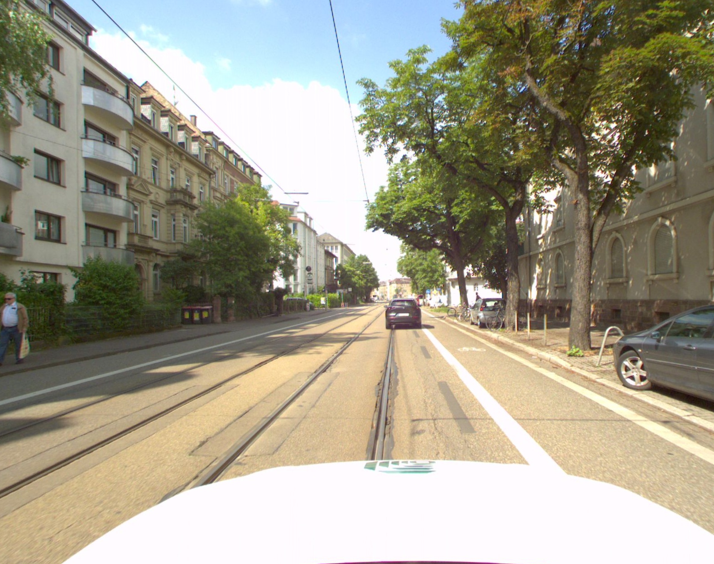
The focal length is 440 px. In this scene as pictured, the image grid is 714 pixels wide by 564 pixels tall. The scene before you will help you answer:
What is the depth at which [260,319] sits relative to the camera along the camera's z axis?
35.4 meters

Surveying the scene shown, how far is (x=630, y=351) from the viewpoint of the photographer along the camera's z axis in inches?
272

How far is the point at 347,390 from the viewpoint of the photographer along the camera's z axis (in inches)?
290

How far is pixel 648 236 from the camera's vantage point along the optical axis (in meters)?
14.5

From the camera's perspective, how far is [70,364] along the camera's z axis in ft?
39.4

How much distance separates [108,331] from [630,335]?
1835cm

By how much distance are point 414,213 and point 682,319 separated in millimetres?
23900

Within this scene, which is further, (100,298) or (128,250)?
(128,250)

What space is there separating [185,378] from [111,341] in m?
10.6

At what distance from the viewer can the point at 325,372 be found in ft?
30.7

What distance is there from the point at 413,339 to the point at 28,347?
11.4 m

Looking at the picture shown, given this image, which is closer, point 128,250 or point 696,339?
point 696,339

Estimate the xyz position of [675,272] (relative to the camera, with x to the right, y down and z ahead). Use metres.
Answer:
(10.00, -0.29, 12.95)

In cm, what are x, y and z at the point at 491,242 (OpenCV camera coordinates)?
(1089, -306, 3449)

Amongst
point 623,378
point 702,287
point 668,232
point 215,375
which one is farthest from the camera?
point 668,232

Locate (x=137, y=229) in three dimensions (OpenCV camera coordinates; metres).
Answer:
(-14.65, -3.43, 31.20)

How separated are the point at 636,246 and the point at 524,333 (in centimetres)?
505

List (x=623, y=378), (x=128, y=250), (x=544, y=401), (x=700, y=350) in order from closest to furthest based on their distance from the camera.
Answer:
(x=700, y=350)
(x=544, y=401)
(x=623, y=378)
(x=128, y=250)

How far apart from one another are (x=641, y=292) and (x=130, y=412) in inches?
627

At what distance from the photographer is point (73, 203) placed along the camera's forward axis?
80.5 feet

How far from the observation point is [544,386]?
23.9ft

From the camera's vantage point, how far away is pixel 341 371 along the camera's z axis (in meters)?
9.32

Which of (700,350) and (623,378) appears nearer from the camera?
(700,350)
